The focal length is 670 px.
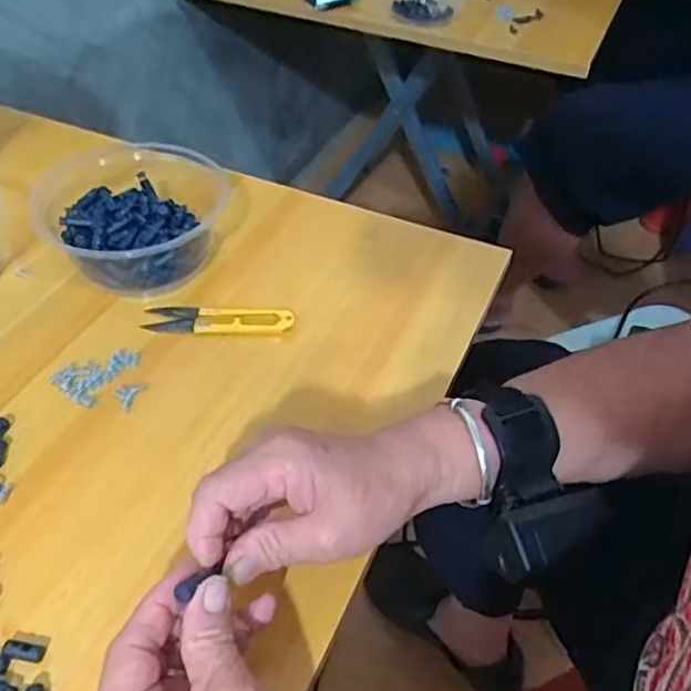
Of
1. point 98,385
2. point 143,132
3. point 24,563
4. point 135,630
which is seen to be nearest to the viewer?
point 135,630

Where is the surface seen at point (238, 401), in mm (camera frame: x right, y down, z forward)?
(-67, 35, 426)

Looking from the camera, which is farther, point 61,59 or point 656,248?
point 656,248

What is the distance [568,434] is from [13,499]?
0.984ft

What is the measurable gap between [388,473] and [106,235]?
291 millimetres

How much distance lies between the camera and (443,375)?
442 millimetres

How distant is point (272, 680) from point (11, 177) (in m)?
0.46

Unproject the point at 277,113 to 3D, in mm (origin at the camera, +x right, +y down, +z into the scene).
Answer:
(-113, -385, 1128)

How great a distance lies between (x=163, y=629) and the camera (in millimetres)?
269

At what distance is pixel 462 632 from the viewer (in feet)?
2.36

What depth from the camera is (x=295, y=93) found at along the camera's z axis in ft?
3.66

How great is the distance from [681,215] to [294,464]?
0.96 meters

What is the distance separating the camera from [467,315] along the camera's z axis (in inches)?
18.76

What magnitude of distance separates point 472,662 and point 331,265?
46.6cm

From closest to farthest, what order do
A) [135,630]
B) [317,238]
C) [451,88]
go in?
1. [135,630]
2. [317,238]
3. [451,88]

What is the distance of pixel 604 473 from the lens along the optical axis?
0.35 meters

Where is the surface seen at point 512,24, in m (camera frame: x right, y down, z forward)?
(0.184, -0.353, 0.741)

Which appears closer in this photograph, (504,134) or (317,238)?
(317,238)

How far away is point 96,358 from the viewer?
44.5 centimetres

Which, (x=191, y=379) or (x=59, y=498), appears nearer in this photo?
(x=59, y=498)

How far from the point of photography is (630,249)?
111.6 cm

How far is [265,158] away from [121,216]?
723mm

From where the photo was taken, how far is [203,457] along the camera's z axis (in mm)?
403
